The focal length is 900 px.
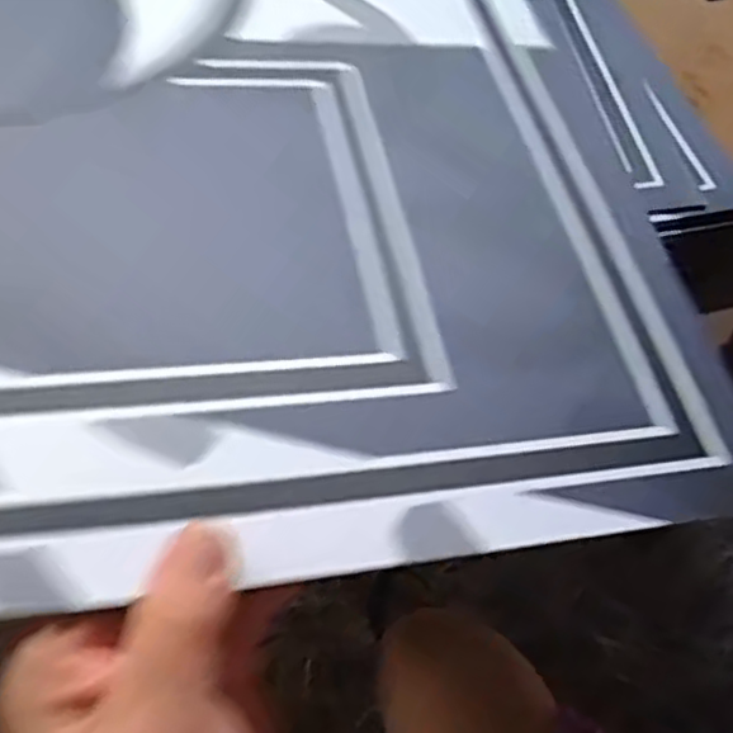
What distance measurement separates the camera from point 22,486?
0.847 ft

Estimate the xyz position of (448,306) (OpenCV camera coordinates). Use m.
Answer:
(0.029, -0.021, 0.322)

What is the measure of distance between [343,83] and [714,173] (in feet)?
0.737

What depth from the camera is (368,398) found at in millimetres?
292

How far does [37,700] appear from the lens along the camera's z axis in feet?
0.757

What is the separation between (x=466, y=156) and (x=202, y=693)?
9.28 inches

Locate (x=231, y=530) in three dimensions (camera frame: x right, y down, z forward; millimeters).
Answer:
(-38, 46, 255)

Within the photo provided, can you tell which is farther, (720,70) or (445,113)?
(720,70)

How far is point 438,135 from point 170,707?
0.250 metres

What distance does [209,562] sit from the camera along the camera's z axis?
0.245 metres

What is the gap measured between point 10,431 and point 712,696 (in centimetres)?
115.1

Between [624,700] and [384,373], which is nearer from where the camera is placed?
[384,373]

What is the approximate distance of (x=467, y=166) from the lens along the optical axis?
0.367 meters

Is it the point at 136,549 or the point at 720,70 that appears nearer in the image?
the point at 136,549

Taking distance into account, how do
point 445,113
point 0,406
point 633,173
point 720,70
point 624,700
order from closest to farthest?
point 0,406 < point 445,113 < point 633,173 < point 720,70 < point 624,700

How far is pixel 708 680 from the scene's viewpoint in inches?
46.78

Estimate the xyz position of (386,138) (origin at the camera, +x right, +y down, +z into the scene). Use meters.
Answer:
(0.008, -0.094, 0.377)

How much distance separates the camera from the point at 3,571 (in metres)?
0.242

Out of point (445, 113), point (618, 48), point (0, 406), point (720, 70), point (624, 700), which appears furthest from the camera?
point (624, 700)

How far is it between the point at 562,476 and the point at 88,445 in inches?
5.65

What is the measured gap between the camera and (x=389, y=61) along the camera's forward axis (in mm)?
414

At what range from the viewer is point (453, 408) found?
29.4 centimetres

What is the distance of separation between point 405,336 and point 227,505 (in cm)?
8.6
